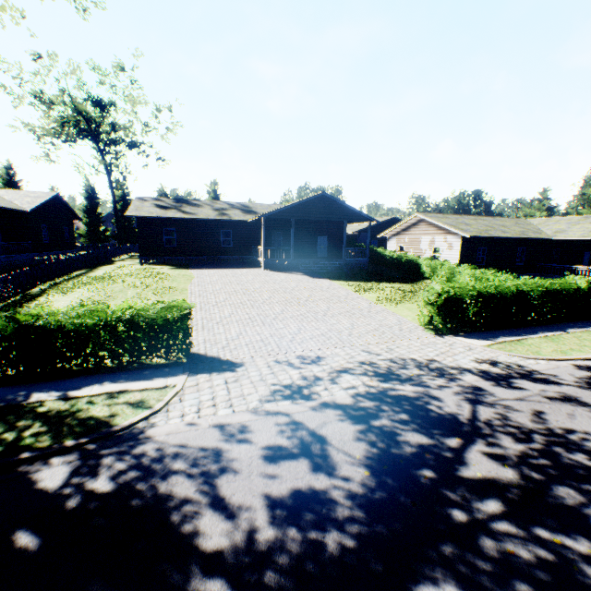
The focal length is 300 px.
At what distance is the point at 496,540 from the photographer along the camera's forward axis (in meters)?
3.88

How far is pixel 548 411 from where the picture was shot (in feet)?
22.6

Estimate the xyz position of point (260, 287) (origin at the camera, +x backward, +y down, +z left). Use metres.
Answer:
(-19.08, -0.51, 2.24)

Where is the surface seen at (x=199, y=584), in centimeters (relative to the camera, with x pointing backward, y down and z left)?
(-331, 325, 108)

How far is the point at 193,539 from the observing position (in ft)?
12.5

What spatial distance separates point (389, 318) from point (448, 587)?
1159cm

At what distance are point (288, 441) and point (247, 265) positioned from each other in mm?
22293

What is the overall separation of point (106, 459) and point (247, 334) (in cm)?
673

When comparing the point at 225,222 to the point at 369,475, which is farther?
the point at 225,222

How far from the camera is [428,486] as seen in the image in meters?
4.72

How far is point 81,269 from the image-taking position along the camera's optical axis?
23.7 metres

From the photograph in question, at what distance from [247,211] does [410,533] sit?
29394 millimetres

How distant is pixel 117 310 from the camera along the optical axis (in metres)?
8.29

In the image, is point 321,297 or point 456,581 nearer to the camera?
point 456,581

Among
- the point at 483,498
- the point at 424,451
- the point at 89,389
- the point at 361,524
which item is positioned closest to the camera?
the point at 361,524

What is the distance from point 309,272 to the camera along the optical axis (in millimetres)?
24766

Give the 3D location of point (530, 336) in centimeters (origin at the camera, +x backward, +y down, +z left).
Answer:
(-1224, 170, -974)

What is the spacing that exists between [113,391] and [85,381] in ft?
3.75

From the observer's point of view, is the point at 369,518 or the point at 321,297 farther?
the point at 321,297

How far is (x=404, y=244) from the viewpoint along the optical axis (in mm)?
31781

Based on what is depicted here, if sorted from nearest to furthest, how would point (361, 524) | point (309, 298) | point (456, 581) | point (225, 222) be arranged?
point (456, 581), point (361, 524), point (309, 298), point (225, 222)

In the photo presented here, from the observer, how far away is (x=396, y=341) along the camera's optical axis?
459 inches

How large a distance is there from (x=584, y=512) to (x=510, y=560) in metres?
1.72
